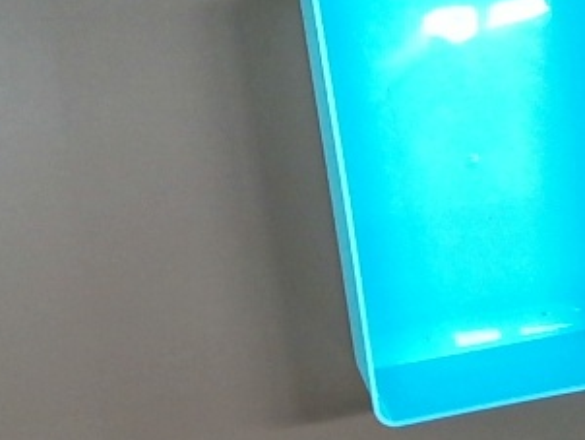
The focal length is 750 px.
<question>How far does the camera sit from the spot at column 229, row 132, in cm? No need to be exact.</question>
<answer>58cm</answer>
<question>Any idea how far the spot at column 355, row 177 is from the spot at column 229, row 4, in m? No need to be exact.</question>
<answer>0.16m</answer>
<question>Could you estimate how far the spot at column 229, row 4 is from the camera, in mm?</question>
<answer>577mm</answer>
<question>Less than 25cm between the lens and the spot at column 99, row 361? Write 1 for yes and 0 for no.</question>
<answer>0</answer>
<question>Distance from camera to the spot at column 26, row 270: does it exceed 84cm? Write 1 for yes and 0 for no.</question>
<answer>0</answer>
